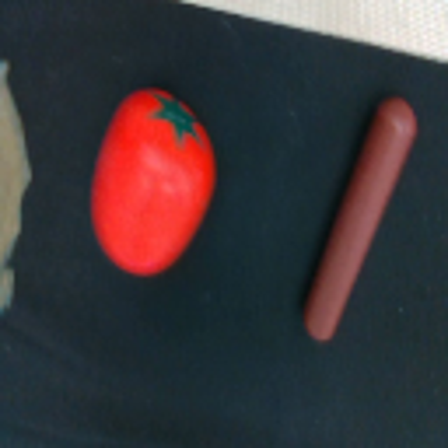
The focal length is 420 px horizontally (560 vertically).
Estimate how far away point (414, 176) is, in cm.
21.9
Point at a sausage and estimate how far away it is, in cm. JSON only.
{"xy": [393, 131], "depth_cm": 20.1}
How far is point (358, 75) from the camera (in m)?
0.201
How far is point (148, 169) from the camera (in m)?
0.182
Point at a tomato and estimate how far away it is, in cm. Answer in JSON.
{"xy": [155, 176], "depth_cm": 18.3}
